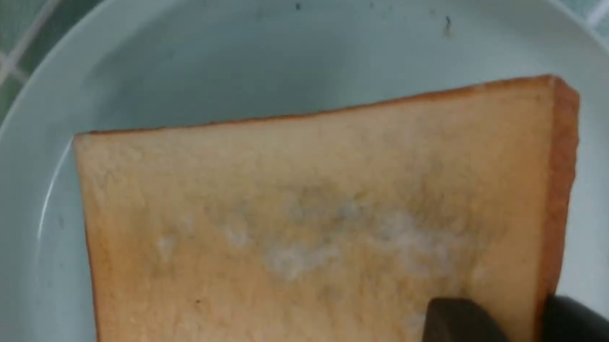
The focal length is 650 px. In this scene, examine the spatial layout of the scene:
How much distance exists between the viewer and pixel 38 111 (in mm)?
176

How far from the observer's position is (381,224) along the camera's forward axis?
0.134 metres

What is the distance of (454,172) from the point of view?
128mm

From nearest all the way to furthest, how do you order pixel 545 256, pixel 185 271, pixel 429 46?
pixel 545 256
pixel 185 271
pixel 429 46

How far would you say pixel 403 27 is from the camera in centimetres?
17.4

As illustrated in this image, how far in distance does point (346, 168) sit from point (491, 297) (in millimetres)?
37

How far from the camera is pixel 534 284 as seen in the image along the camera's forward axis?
0.393 ft

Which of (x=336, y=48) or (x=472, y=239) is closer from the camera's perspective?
(x=472, y=239)

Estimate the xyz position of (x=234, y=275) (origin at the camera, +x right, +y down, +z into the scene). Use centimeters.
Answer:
(-1.6, 2.4, 14.8)

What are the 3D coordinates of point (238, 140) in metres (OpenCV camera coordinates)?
(-0.015, -0.007, 0.148)

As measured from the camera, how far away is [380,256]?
0.134 metres

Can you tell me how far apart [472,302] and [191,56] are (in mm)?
105

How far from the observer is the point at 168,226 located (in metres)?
0.154

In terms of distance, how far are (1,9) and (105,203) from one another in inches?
3.19

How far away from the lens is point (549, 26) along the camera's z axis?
168 mm

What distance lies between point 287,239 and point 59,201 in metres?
0.081

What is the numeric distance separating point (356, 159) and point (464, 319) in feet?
0.138

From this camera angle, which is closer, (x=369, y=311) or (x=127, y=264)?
(x=369, y=311)

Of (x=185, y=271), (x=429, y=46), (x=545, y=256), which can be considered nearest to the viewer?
(x=545, y=256)

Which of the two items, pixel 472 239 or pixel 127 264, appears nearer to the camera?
pixel 472 239

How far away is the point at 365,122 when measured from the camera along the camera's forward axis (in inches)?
5.31

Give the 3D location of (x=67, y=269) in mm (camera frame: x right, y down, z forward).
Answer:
(-70, 29, 189)

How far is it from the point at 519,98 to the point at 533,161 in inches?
0.46
